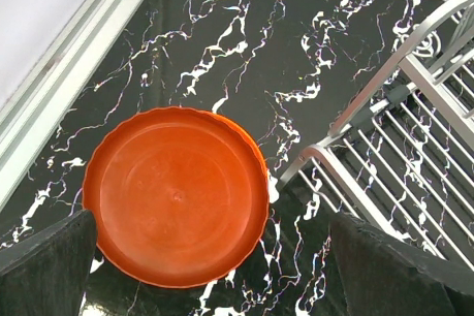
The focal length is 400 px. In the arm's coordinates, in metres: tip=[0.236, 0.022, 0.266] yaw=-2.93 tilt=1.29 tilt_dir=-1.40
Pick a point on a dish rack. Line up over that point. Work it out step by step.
Dish rack: pixel (437, 155)
Where the gripper would land: (176, 301)
Gap right in the picture ≈ 0.313 m
Gap up in the picture ≈ 0.180 m
Picture right, in the arm's axes = (cos(yaw), sin(yaw)) = (cos(-2.93), sin(-2.93)) = (-0.978, -0.210)
Picture up, in the arm's axes = (-sin(yaw), cos(yaw)) = (0.210, -0.978)
Move = gap right × picture right + gap up × picture up = 0.313 × (-0.978, -0.210) + 0.180 × (0.210, -0.978) = (-0.268, -0.242) m
New position = tip + move = (0.236, 0.022) + (-0.268, -0.242) = (-0.032, -0.220) m
Distance to move = √((-0.268)² + (-0.242)²) = 0.361 m
Lined up before the move (within 0.02 m)? 0.361 ≥ 0.02, so no
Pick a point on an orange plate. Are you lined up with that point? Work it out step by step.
Orange plate: pixel (175, 188)
Where the gripper would land: (176, 301)
Gap right in the picture ≈ -0.009 m
Gap up in the picture ≈ 0.105 m
Picture right, in the arm's axes = (cos(yaw), sin(yaw)) = (cos(-2.93), sin(-2.93)) = (-0.978, -0.210)
Picture up, in the arm's axes = (-sin(yaw), cos(yaw)) = (0.210, -0.978)
Move = gap right × picture right + gap up × picture up = -0.009 × (-0.978, -0.210) + 0.105 × (0.210, -0.978) = (0.031, -0.101) m
New position = tip + move = (0.236, 0.022) + (0.031, -0.101) = (0.267, -0.079) m
Distance to move = √(0.031² + (-0.101)²) = 0.106 m
Lined up (within 0.02 m)? 0.106 ≥ 0.02, so no
